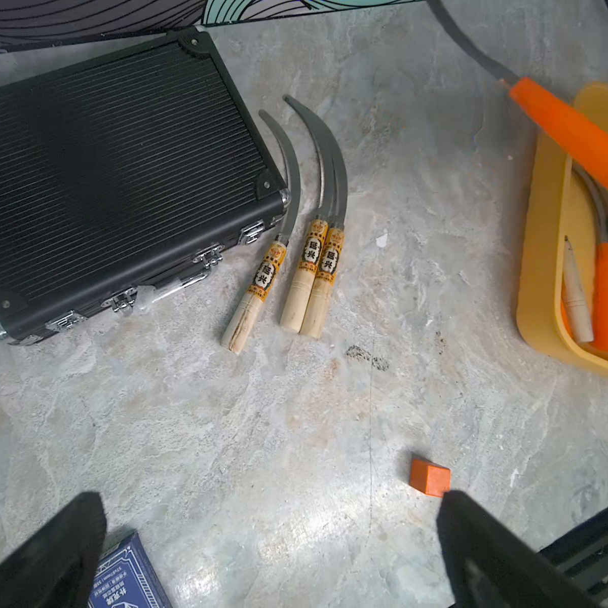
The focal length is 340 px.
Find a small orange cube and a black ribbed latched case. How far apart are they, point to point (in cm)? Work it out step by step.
Small orange cube: at (429, 480), depth ≈ 37.2 cm
Black ribbed latched case: at (95, 174), depth ≈ 31.7 cm
Offset across the image ≈ 44.6 cm
Depth offset = 37.2 - 31.7 = 5.5 cm
Straight-line distance = √(offset across the image² + depth offset²) = √(44.6² + 5.5²) = 44.9 cm
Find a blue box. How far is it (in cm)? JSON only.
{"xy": [125, 579], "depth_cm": 31.1}
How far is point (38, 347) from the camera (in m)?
0.342
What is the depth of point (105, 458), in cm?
34.0
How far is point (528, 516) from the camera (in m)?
0.418
